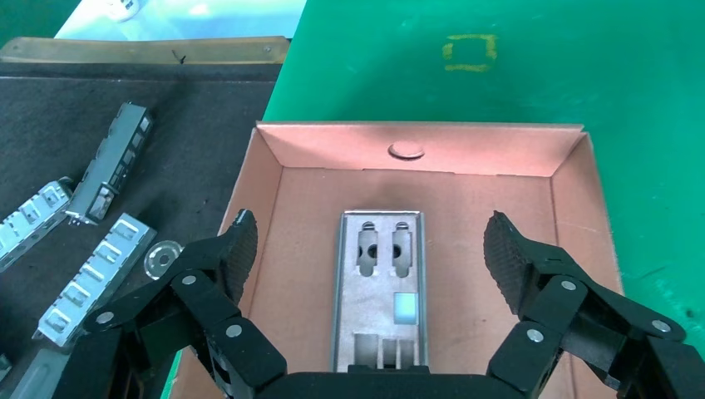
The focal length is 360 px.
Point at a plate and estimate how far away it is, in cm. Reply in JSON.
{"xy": [383, 291], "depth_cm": 19.2}
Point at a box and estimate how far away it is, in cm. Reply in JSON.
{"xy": [416, 150], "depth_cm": 21.8}
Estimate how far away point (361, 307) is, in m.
0.190
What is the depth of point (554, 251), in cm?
12.7
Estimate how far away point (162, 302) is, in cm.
10.5
